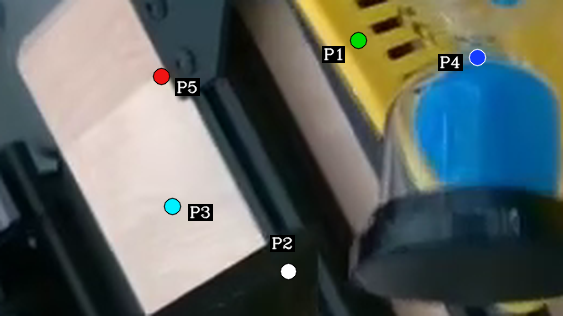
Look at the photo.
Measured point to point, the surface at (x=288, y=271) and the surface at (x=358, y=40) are 7.7 cm apart.
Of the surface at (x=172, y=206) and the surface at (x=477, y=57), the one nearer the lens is the surface at (x=477, y=57).
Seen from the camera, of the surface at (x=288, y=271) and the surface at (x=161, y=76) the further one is the surface at (x=161, y=76).
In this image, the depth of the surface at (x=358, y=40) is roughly 15.5 cm.
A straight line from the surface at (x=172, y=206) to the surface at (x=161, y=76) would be 5.3 cm long.
